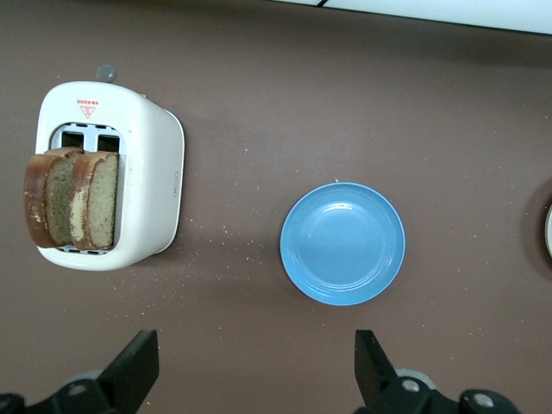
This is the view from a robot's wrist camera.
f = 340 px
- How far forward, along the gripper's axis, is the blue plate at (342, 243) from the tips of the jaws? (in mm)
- 383 millimeters
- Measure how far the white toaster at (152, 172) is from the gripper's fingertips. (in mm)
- 301 millimeters
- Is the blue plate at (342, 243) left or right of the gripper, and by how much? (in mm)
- 114 millimeters right
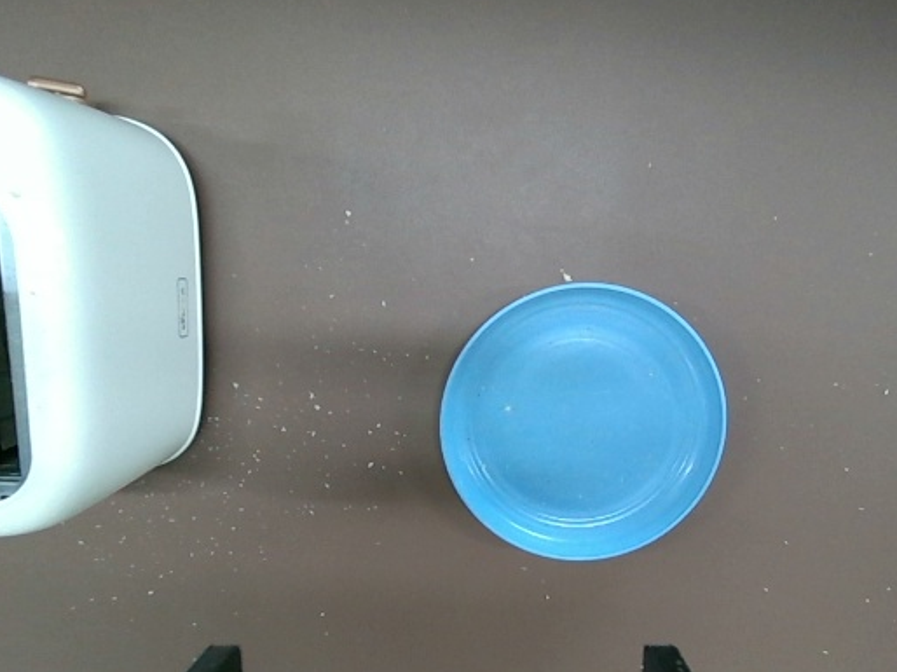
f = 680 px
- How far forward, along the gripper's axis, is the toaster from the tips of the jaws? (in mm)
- 153 millimeters
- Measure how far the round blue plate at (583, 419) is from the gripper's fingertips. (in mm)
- 335 millimeters
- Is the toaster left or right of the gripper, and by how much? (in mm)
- 189 millimeters left
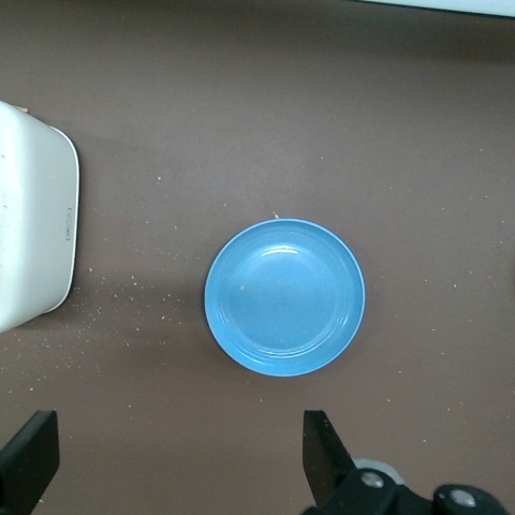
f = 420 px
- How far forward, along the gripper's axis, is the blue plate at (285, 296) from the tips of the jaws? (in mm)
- 368 millimeters
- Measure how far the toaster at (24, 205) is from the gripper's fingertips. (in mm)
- 283 millimeters
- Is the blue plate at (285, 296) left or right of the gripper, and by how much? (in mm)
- 108 millimeters right
